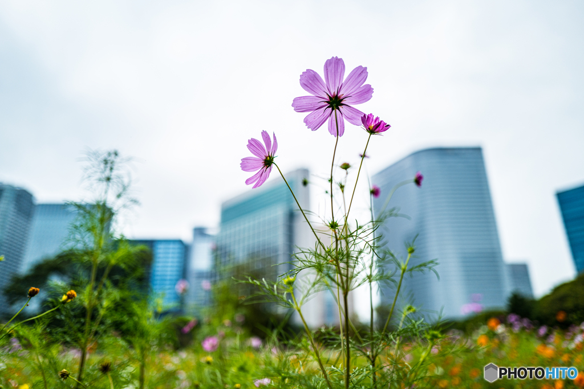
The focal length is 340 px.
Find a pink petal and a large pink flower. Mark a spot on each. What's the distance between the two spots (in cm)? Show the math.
Pink petal: at (334, 74), depth ~ 30.6 cm
Large pink flower: at (333, 96), depth ~ 31.8 cm
Difference in the image plane ~ 1.6 cm
Depth difference = 31.8 - 30.6 = 1.2 cm
Total distance = sqrt(difference in the image plane**2 + depth difference**2) = sqrt(1.6**2 + 1.2**2) = 2.0 cm
